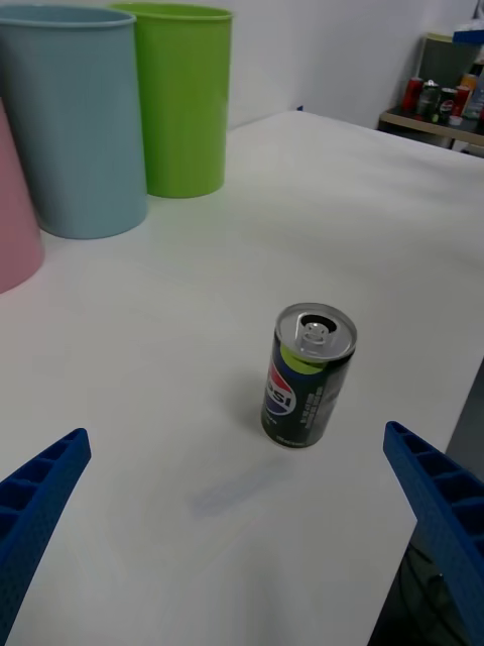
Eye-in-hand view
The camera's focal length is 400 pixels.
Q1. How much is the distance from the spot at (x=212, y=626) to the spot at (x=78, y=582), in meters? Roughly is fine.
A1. around 0.08 m

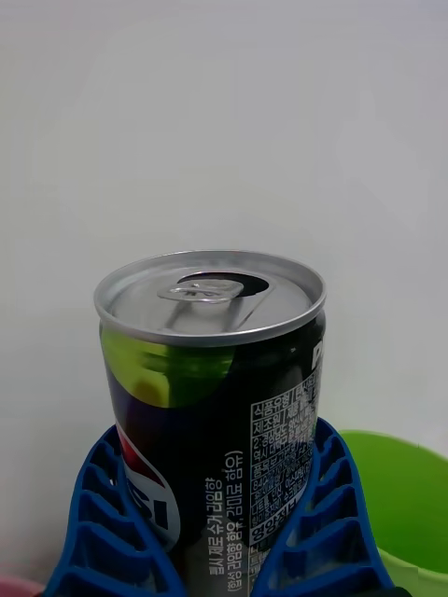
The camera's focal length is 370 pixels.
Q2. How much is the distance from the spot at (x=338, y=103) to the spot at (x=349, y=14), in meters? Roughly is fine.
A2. around 0.06 m

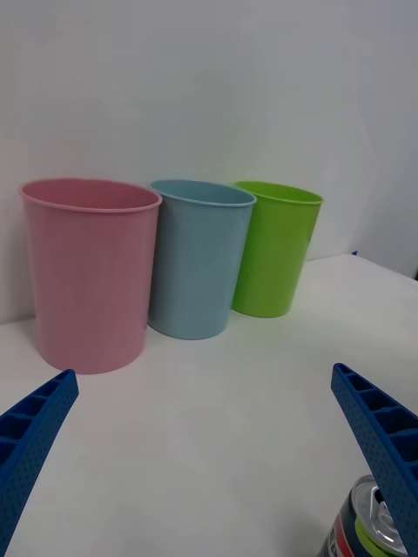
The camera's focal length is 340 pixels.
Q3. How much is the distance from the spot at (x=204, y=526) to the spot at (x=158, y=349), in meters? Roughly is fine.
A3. around 0.26 m

